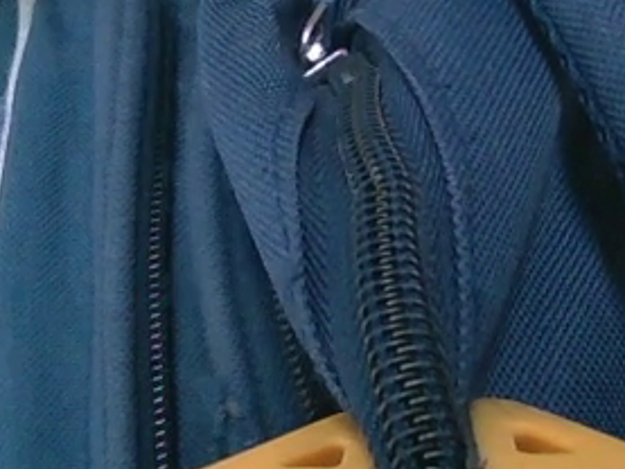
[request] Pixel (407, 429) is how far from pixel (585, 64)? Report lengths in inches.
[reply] 2.0 inches.
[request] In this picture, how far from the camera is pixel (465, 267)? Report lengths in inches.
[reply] 3.6 inches.
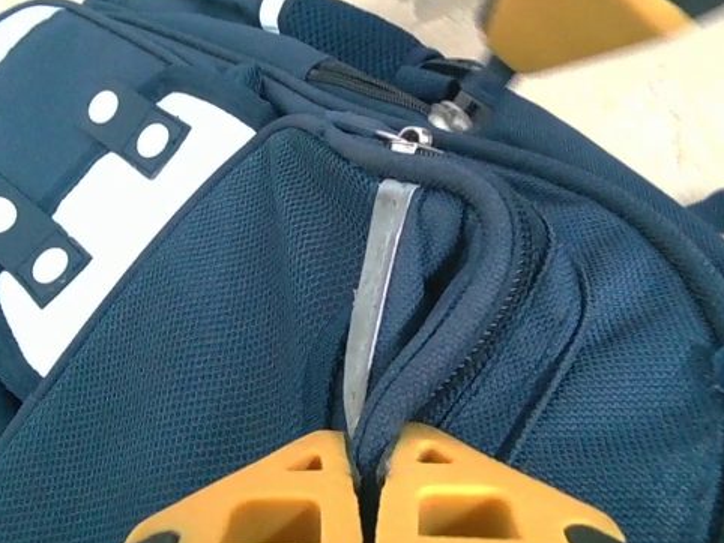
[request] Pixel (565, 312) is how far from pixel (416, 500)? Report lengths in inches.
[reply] 2.2 inches.
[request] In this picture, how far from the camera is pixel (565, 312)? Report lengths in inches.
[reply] 4.4 inches.
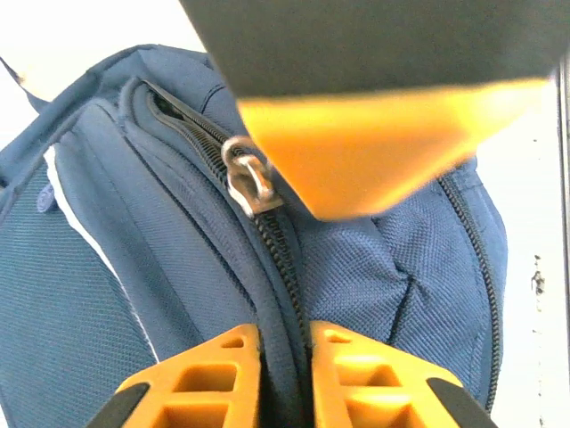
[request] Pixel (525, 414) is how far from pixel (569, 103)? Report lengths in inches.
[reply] 7.3 inches.
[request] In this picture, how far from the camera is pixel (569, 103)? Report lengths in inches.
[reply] 8.5 inches.
